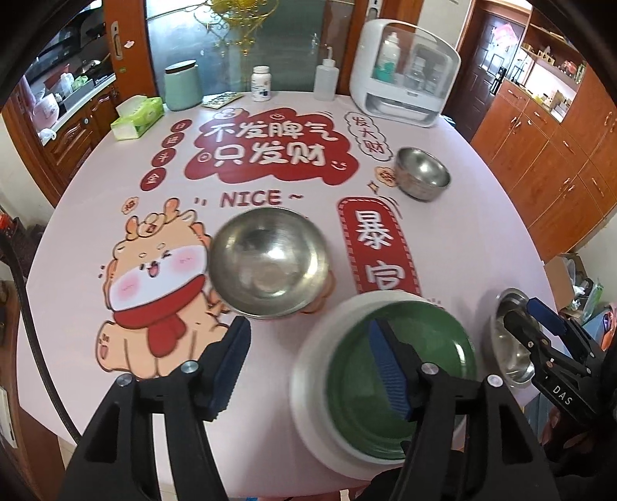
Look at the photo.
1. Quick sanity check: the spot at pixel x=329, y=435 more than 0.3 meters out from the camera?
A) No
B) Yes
A
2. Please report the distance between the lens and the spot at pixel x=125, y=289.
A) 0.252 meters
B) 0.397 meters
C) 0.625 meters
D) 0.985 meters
A
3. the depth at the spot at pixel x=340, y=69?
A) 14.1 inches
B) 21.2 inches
B
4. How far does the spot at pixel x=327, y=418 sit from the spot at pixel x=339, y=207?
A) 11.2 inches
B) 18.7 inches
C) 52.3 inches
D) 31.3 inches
A
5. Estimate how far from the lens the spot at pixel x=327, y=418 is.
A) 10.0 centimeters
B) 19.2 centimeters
B
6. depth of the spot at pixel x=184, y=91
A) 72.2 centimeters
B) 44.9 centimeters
B
